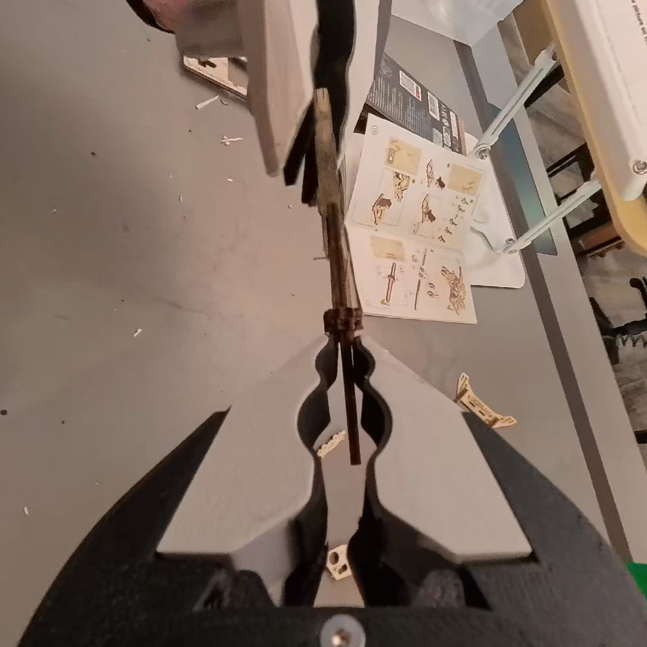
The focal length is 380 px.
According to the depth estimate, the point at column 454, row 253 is 17.2 inches from the camera.
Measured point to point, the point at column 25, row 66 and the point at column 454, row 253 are 14.8 inches apart.
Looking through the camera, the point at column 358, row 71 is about 6.6 inches away.
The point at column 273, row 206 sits 12.9 inches from the camera.
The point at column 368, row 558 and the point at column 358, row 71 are 10.7 inches apart.
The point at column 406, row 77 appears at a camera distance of 18.1 inches.
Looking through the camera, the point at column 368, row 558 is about 9.6 inches away.
